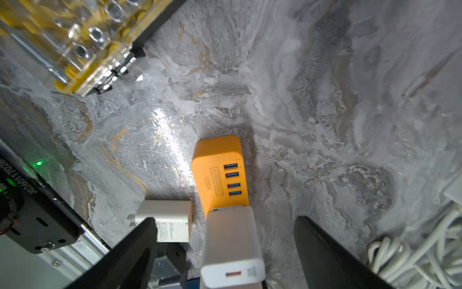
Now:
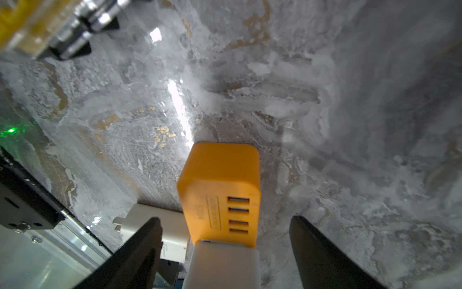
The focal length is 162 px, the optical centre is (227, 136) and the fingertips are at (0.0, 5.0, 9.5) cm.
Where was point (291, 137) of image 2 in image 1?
[242, 119]
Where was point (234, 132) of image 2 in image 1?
[205, 123]
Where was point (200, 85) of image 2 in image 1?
[178, 97]
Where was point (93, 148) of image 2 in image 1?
[109, 158]
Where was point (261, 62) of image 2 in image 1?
[211, 77]
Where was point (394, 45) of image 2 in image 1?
[277, 55]
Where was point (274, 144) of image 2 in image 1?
[233, 126]
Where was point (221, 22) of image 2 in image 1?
[184, 60]
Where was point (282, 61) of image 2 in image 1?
[222, 74]
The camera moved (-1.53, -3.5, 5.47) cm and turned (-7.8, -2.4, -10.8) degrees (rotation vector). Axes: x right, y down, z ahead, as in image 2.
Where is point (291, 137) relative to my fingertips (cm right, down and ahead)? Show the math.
In image 1: (242, 119)
Lens distortion: small
With the camera's turn undone = (242, 119) rotated by (7.8, 2.4, 10.8) degrees = (254, 100)
Shift in x = 254 − 291 = -37 px
Pixels from centre = 254 − 227 = 27 px
Depth = (focal length × move right − pixels from centre × move ahead) / shift = (162 × (-1.53) − 27 × 5.47) / (-37) = (-247.86 − 147.69) / (-37) = -395.55 / (-37) = 10.7 cm
Right of the camera = (x − centre x) × depth / focal length = (291 − 227) × 10.7 / 162 = 4.2 cm
Down from the camera = (y − centre y) × depth / focal length = (137 − 136) × 10.7 / 162 = 0.1 cm
Offset = (right, down, depth) − fingertips = (4.2, 0.1, 10.7) − (0.0, 5.0, 9.5) = (4.2, -4.9, 1.2) cm
Between the fingers? no
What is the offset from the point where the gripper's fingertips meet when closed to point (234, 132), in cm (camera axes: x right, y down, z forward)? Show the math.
In image 1: (205, 123)
Lens distortion: small
With the camera's turn undone = (205, 123) rotated by (7.8, 2.4, 10.8) degrees = (216, 97)
Shift in y = 97 − 132 = -35 px
Pixels from centre = 97 − 136 = -39 px
Depth = (focal length × move down − pixels from centre × move ahead) / shift = (162 × (-3.5) − (-39) × 5.47) / (-35) = (-567 − (-213.33)) / (-35) = -353.67 / (-35) = 10.1 cm
Right of the camera = (x − centre x) × depth / focal length = (234 − 227) × 10.1 / 162 = 0.4 cm
Down from the camera = (y − centre y) × depth / focal length = (132 − 136) × 10.1 / 162 = -0.2 cm
Offset = (right, down, depth) − fingertips = (0.4, -0.2, 10.1) − (0.0, 5.0, 9.5) = (0.4, -5.2, 0.6) cm
Between the fingers? no
